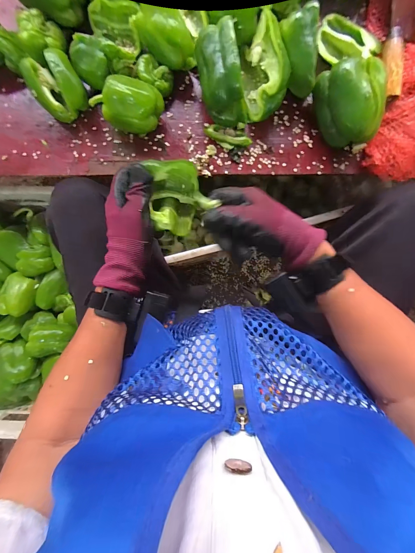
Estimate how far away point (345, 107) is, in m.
0.341
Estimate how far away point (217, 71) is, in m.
0.351
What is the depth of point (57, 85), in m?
0.370
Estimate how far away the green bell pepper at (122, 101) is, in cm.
39.9
